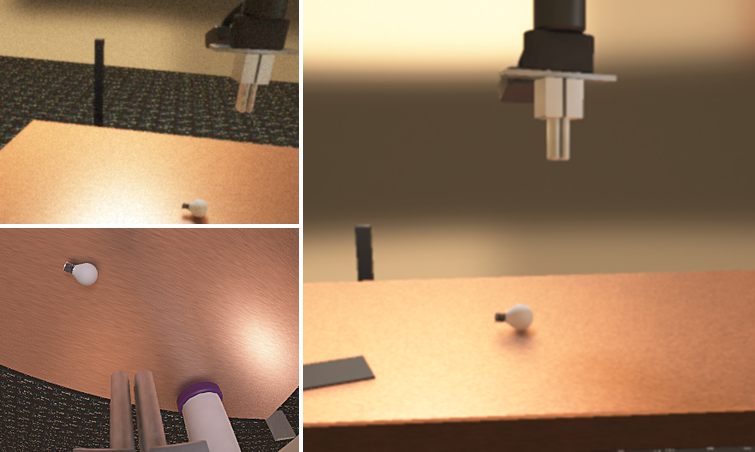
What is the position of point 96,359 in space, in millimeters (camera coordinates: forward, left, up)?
(319, 81, -31)

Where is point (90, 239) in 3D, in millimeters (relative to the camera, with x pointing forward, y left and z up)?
(218, 67, 116)

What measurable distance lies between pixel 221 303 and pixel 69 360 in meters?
0.245

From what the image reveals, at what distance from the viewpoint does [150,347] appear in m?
0.317

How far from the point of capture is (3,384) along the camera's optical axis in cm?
160.3

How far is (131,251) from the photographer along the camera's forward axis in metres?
0.233

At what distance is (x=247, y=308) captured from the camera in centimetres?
30.2

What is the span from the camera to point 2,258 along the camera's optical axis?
8.25 inches

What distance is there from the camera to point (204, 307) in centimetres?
29.0

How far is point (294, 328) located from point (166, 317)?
26.2 centimetres

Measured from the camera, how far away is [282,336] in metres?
0.348

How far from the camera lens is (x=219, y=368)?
0.366 metres

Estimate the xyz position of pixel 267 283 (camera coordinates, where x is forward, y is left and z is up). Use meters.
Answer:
(0.281, -0.184, 0.078)

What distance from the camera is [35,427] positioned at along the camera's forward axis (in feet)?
6.653

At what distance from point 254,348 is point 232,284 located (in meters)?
0.140
